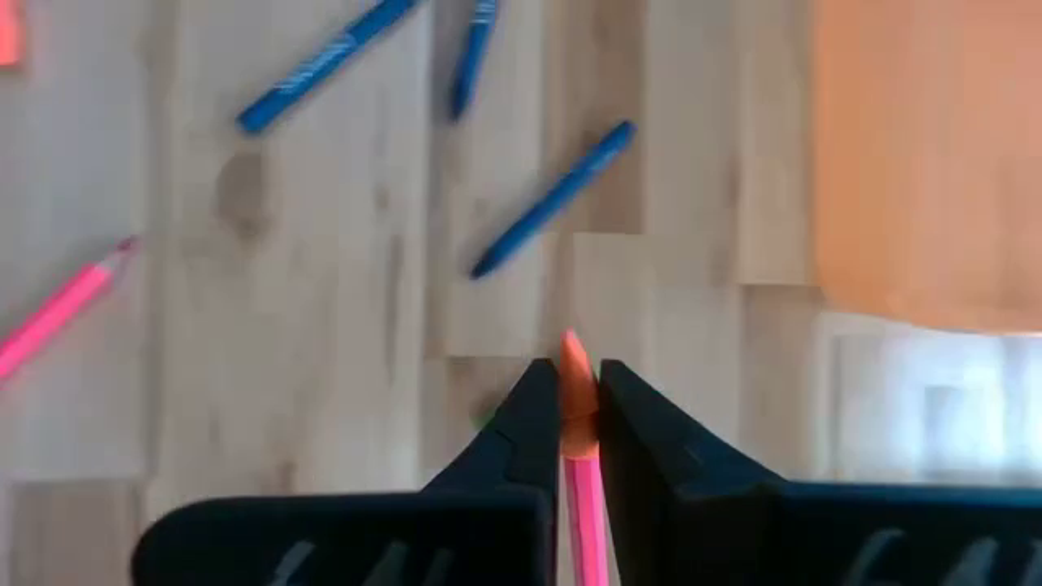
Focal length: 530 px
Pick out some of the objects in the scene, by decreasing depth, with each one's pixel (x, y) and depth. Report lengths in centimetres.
1. orange plastic tray: [928, 113]; 24.5 cm
2. blue pen: [622, 135]; 21.4 cm
3. blue pen: [476, 57]; 20.3 cm
4. blue pen: [310, 74]; 19.0 cm

